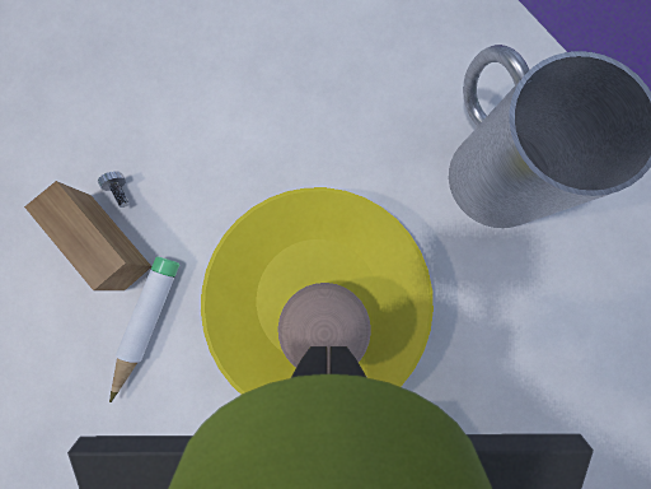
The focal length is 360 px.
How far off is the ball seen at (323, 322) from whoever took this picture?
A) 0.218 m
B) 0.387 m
A
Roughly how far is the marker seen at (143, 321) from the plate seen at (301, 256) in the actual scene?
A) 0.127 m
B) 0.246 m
A
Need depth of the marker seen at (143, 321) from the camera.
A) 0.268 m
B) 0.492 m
A
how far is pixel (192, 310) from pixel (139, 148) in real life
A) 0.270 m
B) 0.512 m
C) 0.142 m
C
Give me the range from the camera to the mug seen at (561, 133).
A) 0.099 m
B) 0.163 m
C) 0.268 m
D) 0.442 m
C
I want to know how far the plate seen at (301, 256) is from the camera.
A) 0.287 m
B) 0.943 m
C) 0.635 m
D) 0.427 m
A
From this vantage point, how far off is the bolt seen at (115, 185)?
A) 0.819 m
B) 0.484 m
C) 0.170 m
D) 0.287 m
D
